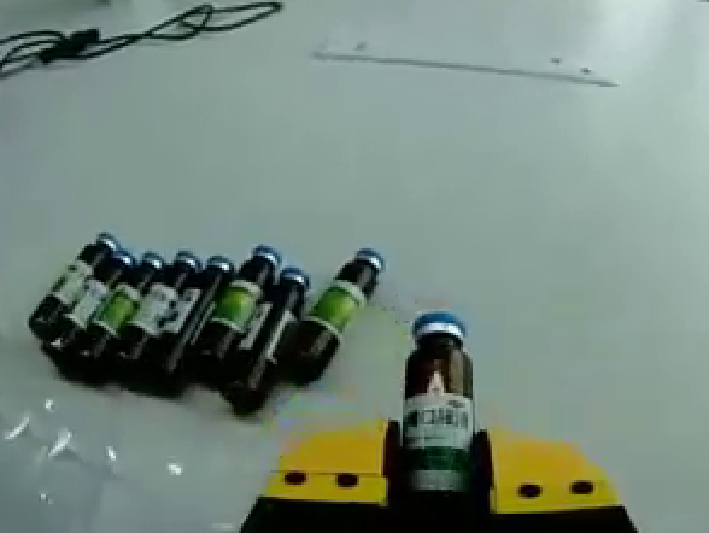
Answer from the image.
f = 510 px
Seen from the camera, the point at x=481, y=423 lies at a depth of 0.184 meters.
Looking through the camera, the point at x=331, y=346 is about 0.202 meters away.
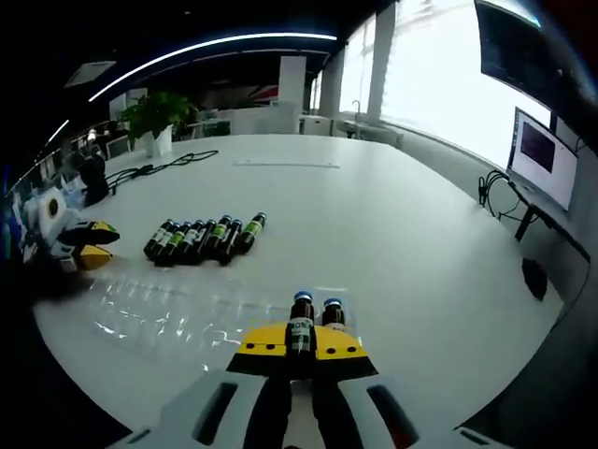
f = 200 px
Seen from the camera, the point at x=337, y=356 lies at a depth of 0.074 meters.
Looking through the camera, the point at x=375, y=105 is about 2.000 meters away.
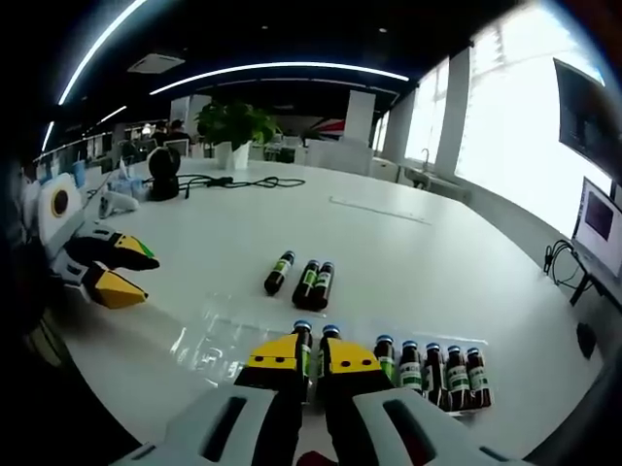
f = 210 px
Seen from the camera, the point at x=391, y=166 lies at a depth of 2.698 meters.
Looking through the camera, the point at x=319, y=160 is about 1.495 meters away.
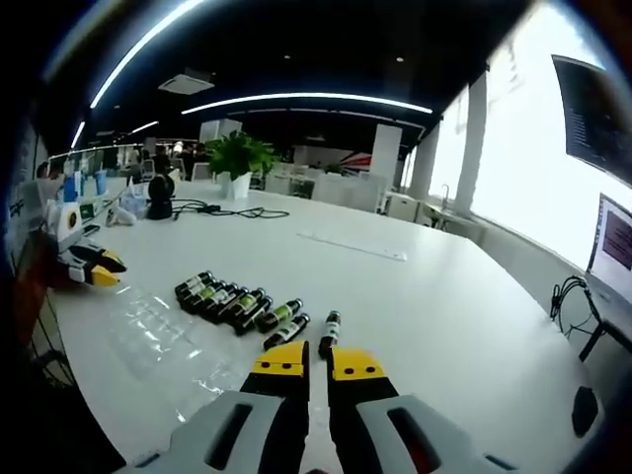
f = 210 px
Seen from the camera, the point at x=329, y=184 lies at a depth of 1.338 meters.
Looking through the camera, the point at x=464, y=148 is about 2.086 meters away.
